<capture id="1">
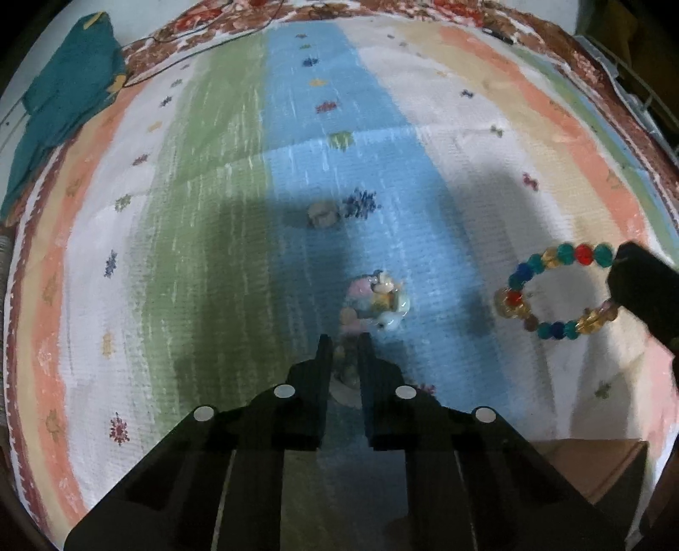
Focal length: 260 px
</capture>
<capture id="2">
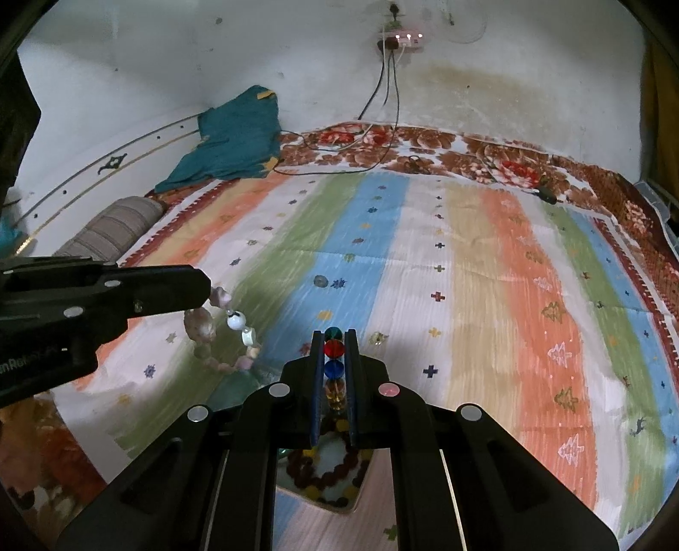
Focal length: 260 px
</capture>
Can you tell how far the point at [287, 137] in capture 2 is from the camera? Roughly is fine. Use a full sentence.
The camera is separated from the point at [287, 137] in capture 2 by 97cm.

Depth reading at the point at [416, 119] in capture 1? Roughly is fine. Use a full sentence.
The point at [416, 119] in capture 1 lies at roughly 18cm from the camera.

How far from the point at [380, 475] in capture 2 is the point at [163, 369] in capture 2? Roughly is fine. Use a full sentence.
Taking depth into account, the point at [163, 369] in capture 2 and the point at [380, 475] in capture 2 are 28cm apart.

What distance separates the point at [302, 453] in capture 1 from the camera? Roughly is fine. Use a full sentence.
The camera sees the point at [302, 453] in capture 1 at a depth of 10cm.

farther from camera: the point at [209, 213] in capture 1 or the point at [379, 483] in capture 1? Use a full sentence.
Comparing the point at [379, 483] in capture 1 and the point at [209, 213] in capture 1, the more distant object is the point at [209, 213] in capture 1.

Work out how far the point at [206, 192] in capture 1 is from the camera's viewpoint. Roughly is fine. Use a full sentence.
The range from the camera to the point at [206, 192] in capture 1 is 16cm.

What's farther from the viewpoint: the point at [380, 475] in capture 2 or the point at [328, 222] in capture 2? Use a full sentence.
Seen from the camera, of the point at [380, 475] in capture 2 and the point at [328, 222] in capture 2 the further one is the point at [328, 222] in capture 2.

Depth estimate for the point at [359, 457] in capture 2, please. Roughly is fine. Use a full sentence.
The z-distance from the camera to the point at [359, 457] in capture 2 is 20cm.

